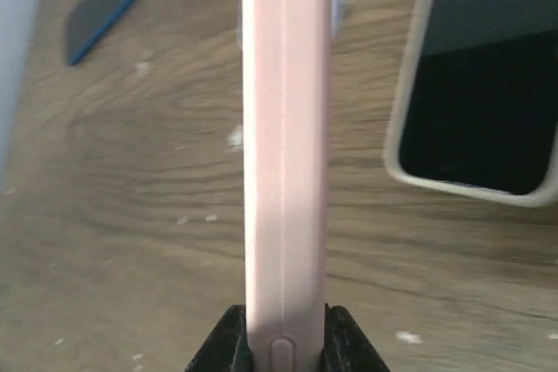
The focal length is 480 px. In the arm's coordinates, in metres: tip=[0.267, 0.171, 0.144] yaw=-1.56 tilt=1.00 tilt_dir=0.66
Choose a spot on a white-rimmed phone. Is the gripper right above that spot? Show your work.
White-rimmed phone: pixel (510, 15)
Going straight down, the gripper lands at: (520, 322)
Offset right in the picture ≈ 0.017 m (measured parallel to the ground, though from here the point appears left of the landing spot)
Offset up in the picture ≈ 0.122 m
Picture right, in the arm's axes = (cos(yaw), sin(yaw)) = (cos(-1.56), sin(-1.56)) = (0.011, -1.000)
Picture up, in the arm's axes = (-sin(yaw), cos(yaw)) = (1.000, 0.011)
Move = offset right × picture right + offset up × picture up = 0.017 × (0.011, -1.000) + 0.122 × (1.000, 0.011) = (0.122, -0.016) m
Goal = tip + move = (0.267, 0.171) + (0.122, -0.016) = (0.389, 0.155) m
Distance to move = √(0.122² + (-0.016)²) = 0.123 m
Lined up (within 0.02 m)? 0.123 ≥ 0.02, so no
